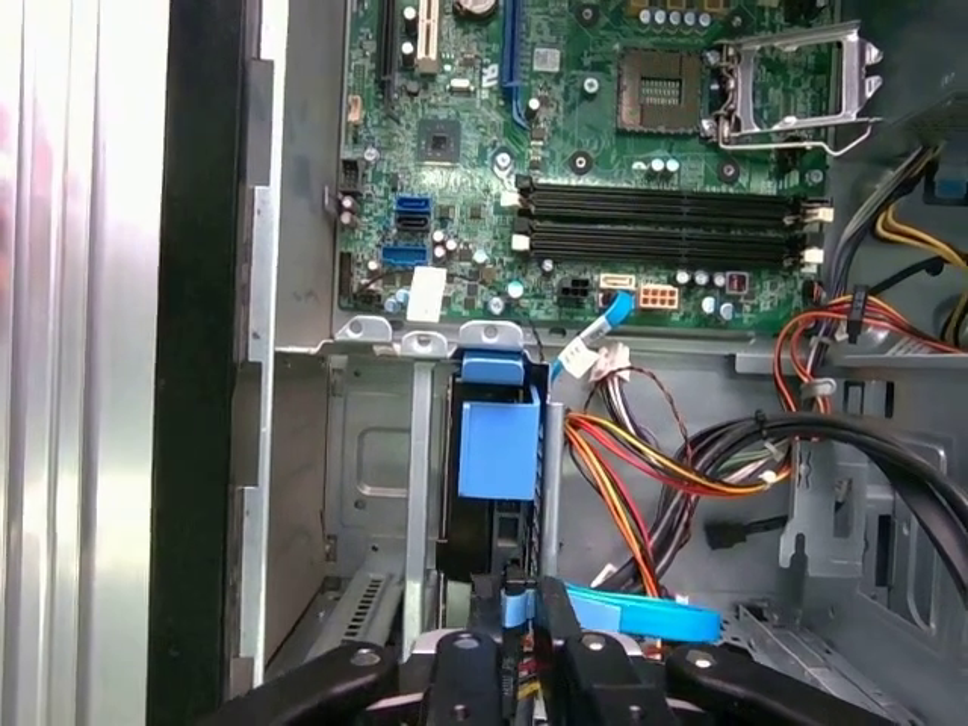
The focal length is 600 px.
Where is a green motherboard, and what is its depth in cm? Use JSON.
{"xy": [602, 105], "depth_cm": 29.8}
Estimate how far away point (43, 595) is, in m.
0.322
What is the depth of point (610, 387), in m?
0.296
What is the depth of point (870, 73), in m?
0.277
